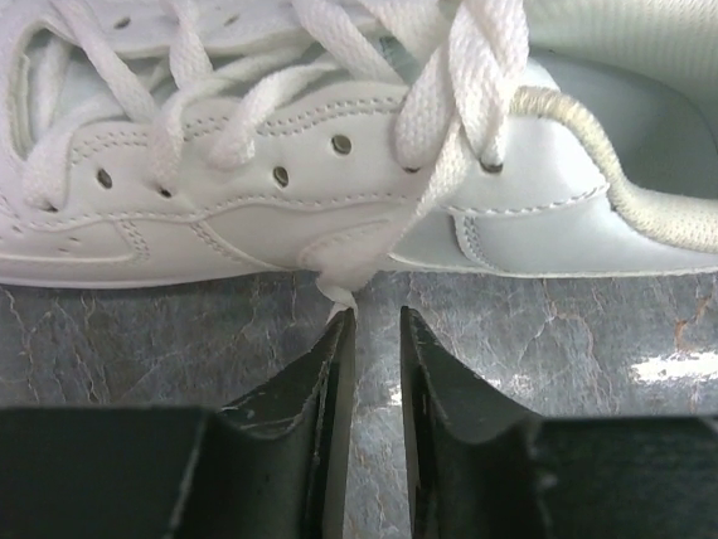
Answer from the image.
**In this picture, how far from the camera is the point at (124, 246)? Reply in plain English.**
From where the picture was taken, the point at (124, 246) is about 12.0 cm away.

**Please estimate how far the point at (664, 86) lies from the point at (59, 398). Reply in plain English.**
The 3D distance between the point at (664, 86) and the point at (59, 398) comes to 21.9 cm.

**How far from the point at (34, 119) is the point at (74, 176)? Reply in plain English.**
In the real scene, the point at (74, 176) and the point at (34, 119) are separated by 1.5 cm, point to point.

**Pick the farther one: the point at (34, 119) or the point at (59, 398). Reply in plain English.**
Out of the point at (34, 119) and the point at (59, 398), the one further from the camera is the point at (59, 398).

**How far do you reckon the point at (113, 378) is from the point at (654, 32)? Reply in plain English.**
The 3D distance between the point at (113, 378) and the point at (654, 32) comes to 19.3 cm.

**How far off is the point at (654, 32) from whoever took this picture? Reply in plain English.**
From where the picture was taken, the point at (654, 32) is about 11.3 cm away.

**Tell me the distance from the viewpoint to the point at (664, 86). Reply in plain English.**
The range from the camera to the point at (664, 86) is 14.1 cm.

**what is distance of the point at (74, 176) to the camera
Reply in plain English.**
The camera's distance to the point at (74, 176) comes out to 10.4 cm.

